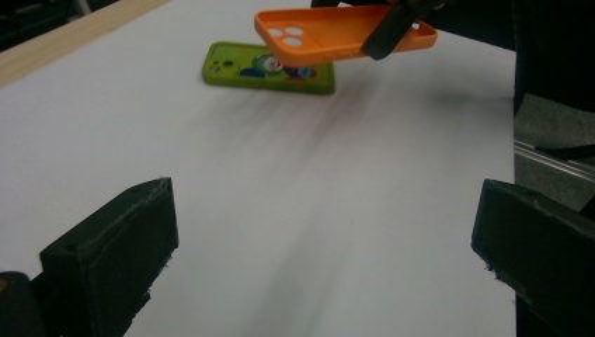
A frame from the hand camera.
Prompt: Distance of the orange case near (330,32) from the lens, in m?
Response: 0.263 m.

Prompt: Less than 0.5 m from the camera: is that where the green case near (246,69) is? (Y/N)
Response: Y.

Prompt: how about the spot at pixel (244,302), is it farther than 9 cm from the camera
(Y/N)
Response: Y.

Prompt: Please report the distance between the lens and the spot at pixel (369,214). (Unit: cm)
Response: 25.5 cm.

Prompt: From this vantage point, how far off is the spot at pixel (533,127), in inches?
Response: 49.9 in.

